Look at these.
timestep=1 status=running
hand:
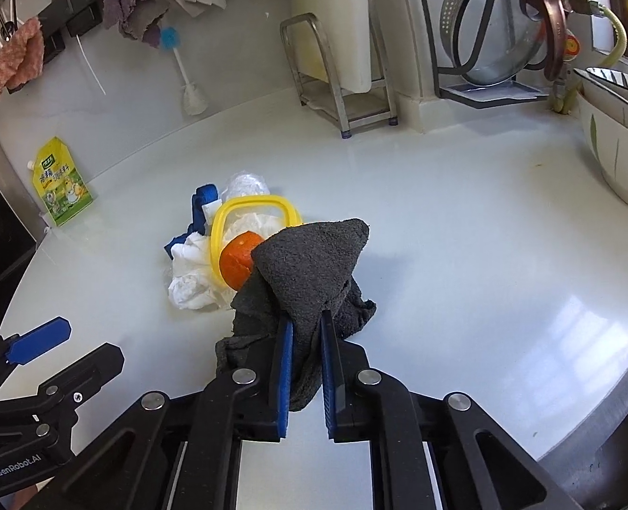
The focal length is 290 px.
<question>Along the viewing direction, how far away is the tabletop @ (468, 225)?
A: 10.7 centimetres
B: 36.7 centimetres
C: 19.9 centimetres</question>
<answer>C</answer>
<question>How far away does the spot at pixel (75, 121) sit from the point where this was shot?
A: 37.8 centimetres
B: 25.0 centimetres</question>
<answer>A</answer>
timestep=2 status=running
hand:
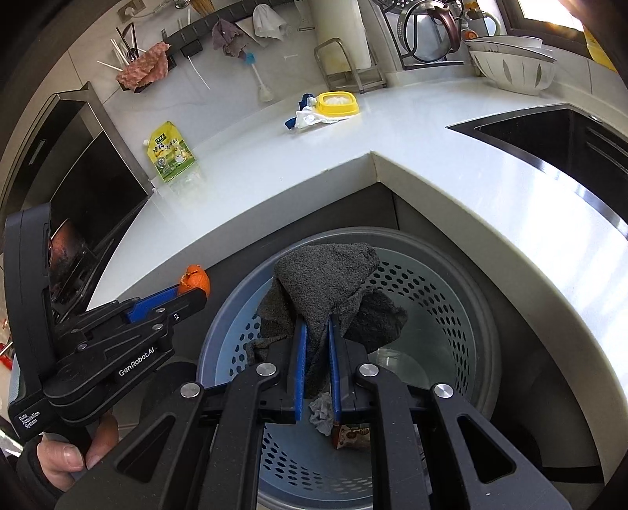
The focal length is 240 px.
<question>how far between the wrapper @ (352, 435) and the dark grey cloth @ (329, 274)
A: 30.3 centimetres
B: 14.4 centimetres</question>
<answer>A</answer>
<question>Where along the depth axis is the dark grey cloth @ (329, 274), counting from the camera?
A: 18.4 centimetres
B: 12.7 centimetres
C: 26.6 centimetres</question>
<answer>B</answer>
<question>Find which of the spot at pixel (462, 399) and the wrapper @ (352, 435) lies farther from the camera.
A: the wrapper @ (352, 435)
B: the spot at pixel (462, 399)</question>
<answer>A</answer>
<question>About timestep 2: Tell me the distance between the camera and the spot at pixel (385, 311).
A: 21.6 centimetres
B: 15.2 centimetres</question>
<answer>B</answer>
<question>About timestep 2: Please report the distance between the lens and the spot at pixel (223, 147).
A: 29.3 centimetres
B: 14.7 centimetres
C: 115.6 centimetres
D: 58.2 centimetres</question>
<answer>D</answer>
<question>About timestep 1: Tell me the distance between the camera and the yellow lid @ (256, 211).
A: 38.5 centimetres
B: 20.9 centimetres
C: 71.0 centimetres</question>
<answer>B</answer>
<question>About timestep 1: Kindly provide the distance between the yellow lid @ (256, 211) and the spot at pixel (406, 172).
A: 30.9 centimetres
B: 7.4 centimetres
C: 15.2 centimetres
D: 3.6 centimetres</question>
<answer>C</answer>
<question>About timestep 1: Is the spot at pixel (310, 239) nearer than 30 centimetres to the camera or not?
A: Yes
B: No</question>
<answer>A</answer>
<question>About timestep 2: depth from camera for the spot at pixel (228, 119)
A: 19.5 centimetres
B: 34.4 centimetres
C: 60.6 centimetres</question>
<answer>C</answer>
